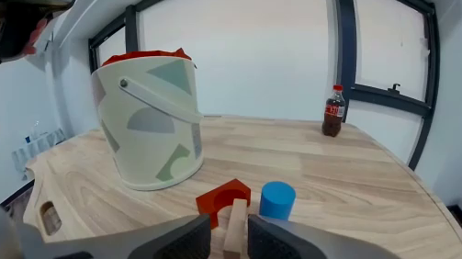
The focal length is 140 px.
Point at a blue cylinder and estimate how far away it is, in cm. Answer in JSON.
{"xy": [276, 199], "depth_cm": 10.6}
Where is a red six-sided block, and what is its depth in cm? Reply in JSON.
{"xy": [223, 196], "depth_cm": 16.6}
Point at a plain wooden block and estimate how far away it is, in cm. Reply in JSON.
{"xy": [232, 230], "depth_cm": 11.5}
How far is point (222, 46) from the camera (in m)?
0.861
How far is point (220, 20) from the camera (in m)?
0.783
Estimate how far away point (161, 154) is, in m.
0.191
